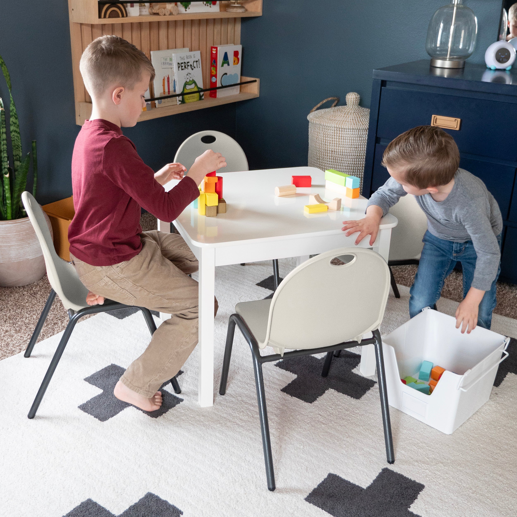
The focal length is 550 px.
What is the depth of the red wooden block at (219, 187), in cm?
181.7
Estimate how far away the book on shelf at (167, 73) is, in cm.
319.7
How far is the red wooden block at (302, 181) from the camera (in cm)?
203.3
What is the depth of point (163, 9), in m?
2.99
